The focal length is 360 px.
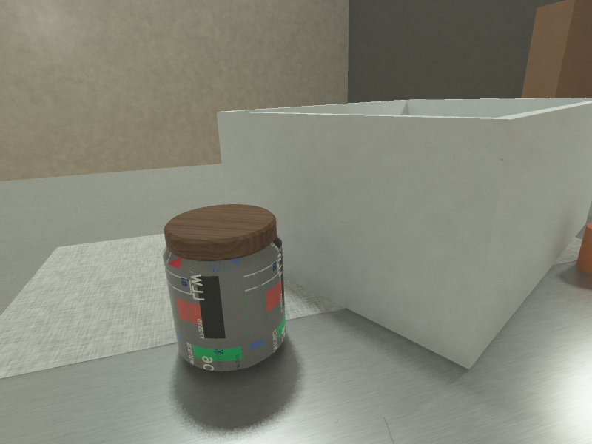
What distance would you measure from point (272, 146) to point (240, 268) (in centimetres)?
15.8

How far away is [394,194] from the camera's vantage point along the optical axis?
10.24 inches

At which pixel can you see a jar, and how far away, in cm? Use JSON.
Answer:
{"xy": [226, 285], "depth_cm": 22.7}

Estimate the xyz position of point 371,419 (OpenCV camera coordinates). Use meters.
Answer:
(0.046, 0.120, 0.217)

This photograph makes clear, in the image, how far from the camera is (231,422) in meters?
0.218

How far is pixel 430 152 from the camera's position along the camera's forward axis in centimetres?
23.2

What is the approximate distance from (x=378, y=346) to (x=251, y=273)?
0.401 feet

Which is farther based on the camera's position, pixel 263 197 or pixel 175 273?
pixel 263 197

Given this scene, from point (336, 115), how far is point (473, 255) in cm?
14.3

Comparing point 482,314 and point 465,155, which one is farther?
point 482,314

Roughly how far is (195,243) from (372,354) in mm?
156

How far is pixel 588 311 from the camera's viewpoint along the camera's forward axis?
0.314m

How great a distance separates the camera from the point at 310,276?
354mm

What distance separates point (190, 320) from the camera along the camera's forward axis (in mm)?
240

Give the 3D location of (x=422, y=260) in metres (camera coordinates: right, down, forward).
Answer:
(0.091, 0.027, 0.257)

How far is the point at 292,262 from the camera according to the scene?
36.9cm

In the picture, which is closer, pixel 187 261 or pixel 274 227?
pixel 187 261

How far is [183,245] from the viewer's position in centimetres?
22.5
